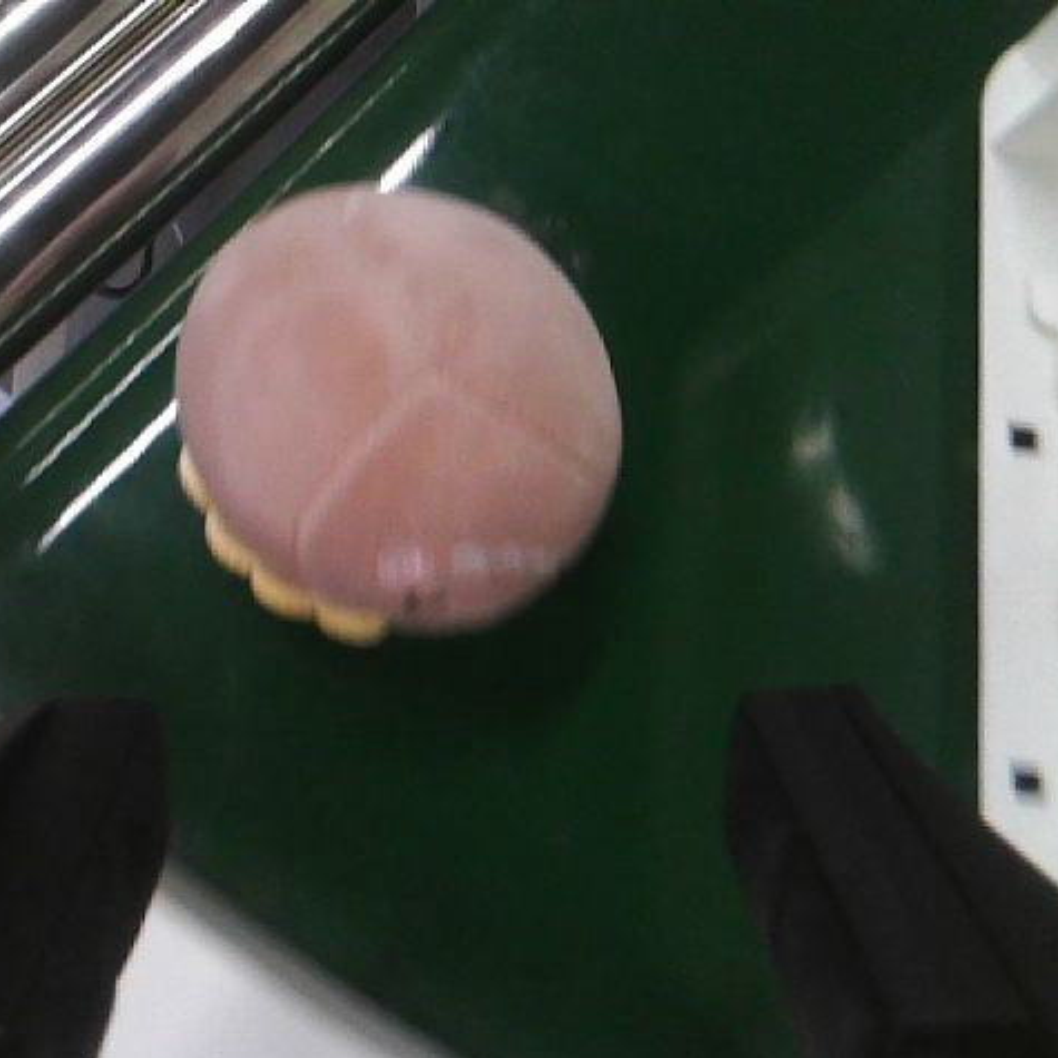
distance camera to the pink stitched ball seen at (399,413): 20.0cm
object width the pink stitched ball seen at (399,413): 9.0cm
